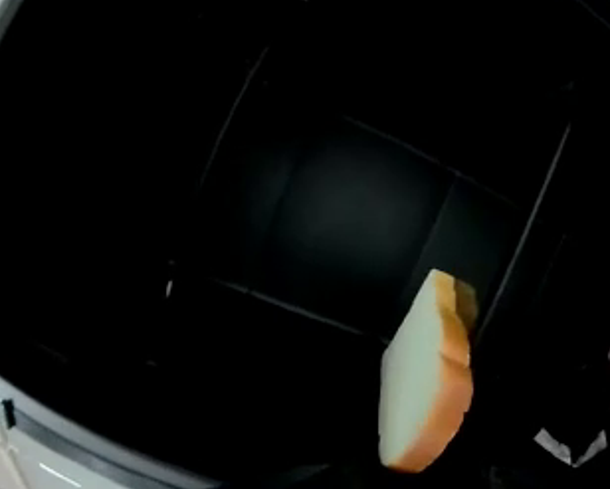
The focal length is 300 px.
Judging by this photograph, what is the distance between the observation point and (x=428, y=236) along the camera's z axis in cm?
40.5

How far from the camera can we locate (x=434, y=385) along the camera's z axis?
0.133 m

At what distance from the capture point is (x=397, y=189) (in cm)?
41.2

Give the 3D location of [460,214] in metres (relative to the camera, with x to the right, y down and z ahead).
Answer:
(0.217, -0.052, 0.397)

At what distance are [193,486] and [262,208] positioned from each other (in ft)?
1.165

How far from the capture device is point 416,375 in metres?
0.162

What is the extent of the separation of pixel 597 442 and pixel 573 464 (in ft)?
0.184

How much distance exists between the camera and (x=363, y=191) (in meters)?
0.421

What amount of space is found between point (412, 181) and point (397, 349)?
10.38 inches

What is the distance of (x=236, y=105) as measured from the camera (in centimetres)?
22.3

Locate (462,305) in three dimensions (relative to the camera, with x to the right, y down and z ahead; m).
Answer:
(0.113, 0.042, 0.193)

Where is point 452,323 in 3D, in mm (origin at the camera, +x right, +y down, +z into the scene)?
(89, 47, 163)

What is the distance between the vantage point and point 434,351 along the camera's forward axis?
0.151 m

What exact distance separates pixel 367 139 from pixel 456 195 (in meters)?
0.147

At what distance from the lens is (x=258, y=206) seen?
445 mm

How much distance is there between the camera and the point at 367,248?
420mm
